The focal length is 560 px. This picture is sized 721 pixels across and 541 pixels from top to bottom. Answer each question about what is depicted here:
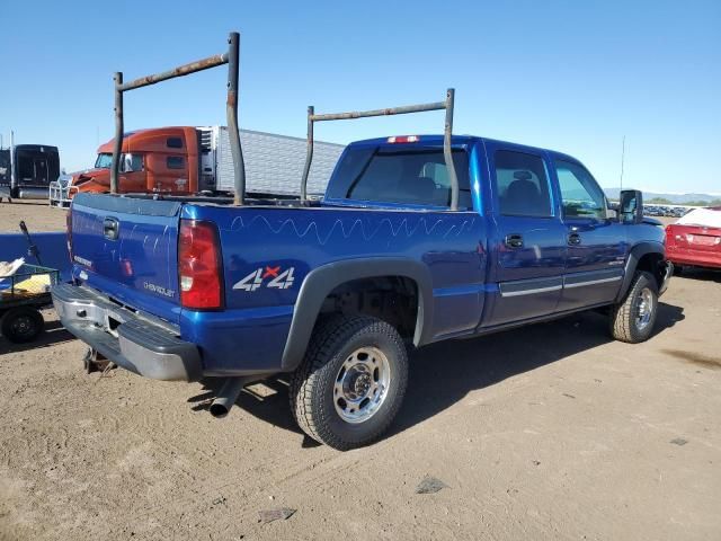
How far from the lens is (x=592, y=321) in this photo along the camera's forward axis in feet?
23.5

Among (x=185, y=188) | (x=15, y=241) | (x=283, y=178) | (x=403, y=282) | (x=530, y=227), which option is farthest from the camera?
(x=283, y=178)

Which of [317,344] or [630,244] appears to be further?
[630,244]

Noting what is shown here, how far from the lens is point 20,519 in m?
2.58

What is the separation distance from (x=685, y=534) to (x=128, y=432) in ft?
10.1

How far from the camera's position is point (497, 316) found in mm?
4203

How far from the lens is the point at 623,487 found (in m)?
3.10

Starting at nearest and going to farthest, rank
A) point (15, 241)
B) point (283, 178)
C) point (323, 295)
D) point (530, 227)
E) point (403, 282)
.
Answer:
point (323, 295)
point (403, 282)
point (530, 227)
point (15, 241)
point (283, 178)

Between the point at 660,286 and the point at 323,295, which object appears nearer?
the point at 323,295

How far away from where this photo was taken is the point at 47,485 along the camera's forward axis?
9.36 ft

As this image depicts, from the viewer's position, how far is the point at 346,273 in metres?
3.09

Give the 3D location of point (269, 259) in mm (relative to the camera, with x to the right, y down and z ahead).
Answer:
(-447, -53, 2783)

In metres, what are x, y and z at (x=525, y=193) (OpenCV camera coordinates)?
(1.32, -0.62, 4.50)

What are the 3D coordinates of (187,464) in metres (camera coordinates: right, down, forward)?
(-0.96, 1.08, 3.13)

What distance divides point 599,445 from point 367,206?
7.99ft

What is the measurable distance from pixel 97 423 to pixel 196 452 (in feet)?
2.46

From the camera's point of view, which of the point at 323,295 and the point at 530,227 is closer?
the point at 323,295

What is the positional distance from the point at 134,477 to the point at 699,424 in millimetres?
3743

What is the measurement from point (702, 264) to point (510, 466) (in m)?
9.42

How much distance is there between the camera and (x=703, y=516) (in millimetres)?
2848

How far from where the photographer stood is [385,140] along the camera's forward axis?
481cm

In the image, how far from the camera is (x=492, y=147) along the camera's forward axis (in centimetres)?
424

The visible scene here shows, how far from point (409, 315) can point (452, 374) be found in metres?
1.21
